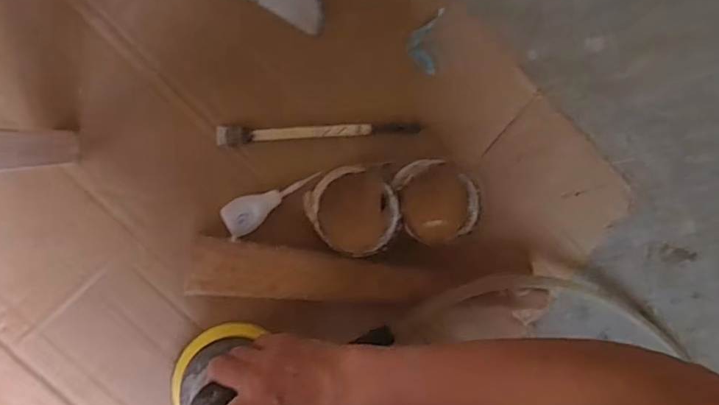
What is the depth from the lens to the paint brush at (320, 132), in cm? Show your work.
Edges: (215, 137), (416, 133)
True size across the view ≈ 20.6 cm
Size in the image = √((416 − 215)² + (137 − 133)²) = 201 px
Focal length ≈ 520 px
Distance from the camera = focal length × true size ÷ size in the image = 520 × 20.6 ÷ 201 = 53.3 cm
